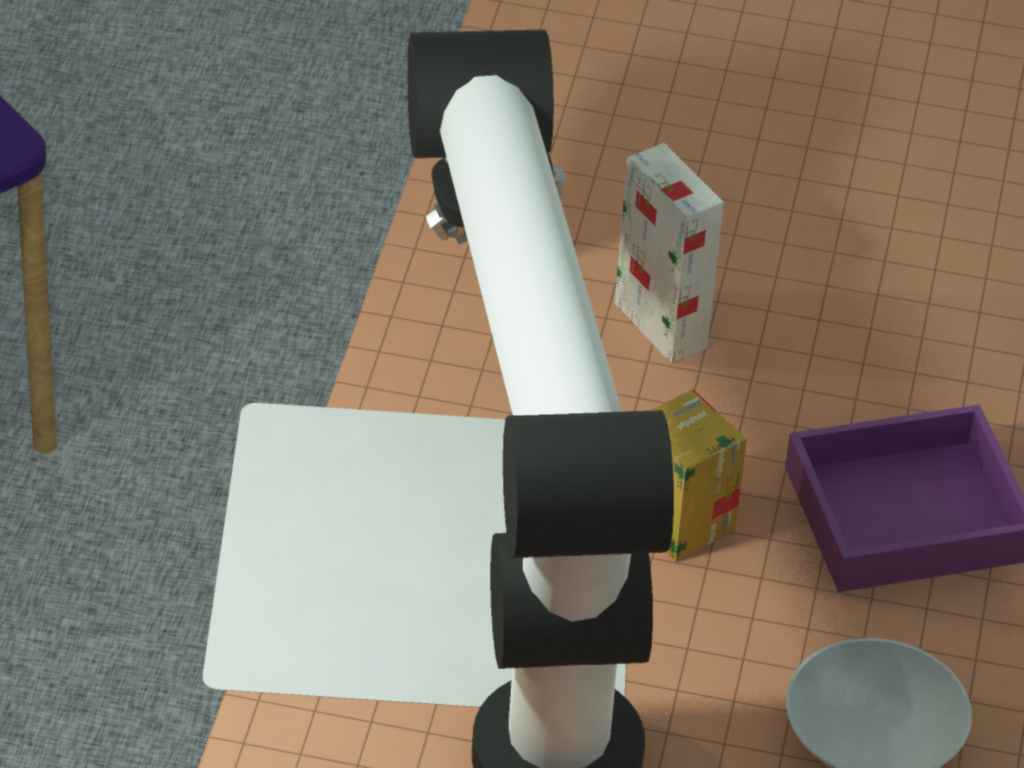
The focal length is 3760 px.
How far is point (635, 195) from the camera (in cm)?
331.6
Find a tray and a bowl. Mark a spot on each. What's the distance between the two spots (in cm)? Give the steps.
Tray: at (908, 497), depth: about 326.2 cm
Bowl: at (878, 706), depth: about 308.6 cm
Gap across the image: about 17.2 cm
Depth gap = 326.2 - 308.6 = 17.6 cm
Total distance = sqrt(gap across the image^2 + depth gap^2) = sqrt(17.2^2 + 17.6^2) = 24.6 cm
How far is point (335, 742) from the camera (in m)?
3.038
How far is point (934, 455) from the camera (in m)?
3.300
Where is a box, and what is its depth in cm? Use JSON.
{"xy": [668, 252], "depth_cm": 330.2}
